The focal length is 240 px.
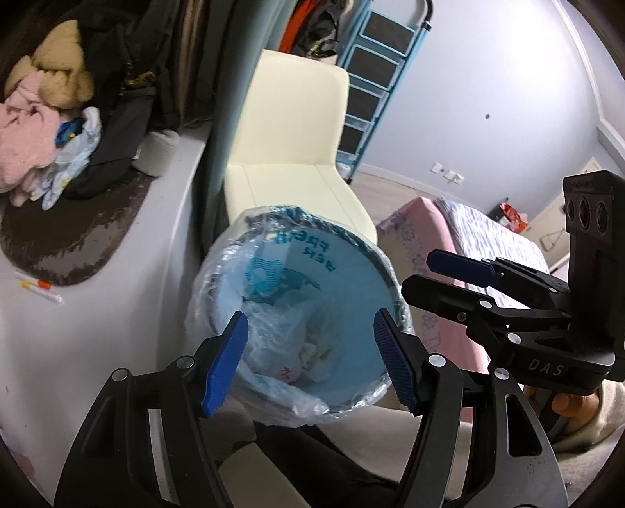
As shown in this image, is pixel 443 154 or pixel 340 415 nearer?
pixel 340 415

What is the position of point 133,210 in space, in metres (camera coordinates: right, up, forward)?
(-0.299, 0.074, 0.321)

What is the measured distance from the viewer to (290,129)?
2.260 ft

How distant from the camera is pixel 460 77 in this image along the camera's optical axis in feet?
3.641

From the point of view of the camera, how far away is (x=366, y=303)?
35.8cm

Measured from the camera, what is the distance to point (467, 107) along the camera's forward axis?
131.1 cm

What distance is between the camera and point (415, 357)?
0.078 metres

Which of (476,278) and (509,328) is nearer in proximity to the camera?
(509,328)

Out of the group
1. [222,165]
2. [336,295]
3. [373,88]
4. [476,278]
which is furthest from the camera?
[373,88]

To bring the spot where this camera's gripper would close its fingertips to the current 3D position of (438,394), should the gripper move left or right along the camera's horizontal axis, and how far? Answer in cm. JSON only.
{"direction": "right", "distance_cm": 4.0}

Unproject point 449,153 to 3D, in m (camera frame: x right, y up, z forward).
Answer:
(1.198, 0.864, 1.690)

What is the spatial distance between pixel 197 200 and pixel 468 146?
211.4 centimetres

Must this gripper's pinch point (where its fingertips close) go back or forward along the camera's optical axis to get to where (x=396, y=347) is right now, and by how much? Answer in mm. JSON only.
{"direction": "back", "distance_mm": 44}

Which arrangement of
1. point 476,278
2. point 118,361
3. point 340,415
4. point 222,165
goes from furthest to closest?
point 222,165 > point 118,361 > point 340,415 > point 476,278

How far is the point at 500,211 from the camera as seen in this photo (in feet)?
7.340

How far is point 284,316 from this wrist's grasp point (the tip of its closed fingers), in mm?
292

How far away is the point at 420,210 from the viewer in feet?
3.147

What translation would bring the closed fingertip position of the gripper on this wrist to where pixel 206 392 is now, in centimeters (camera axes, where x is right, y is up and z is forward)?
(-3.4, -1.1, -6.7)

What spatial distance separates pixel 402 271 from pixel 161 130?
1.034 meters

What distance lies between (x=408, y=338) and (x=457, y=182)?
96.74 inches

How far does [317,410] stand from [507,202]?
3.303 m

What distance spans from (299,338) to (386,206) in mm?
1480

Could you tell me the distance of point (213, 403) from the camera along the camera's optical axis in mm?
66

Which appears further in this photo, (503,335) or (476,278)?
(476,278)

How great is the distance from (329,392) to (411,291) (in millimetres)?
227

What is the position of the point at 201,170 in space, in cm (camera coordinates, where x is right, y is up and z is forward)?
(-31.4, 23.9, 61.2)

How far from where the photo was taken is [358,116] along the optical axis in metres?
1.277
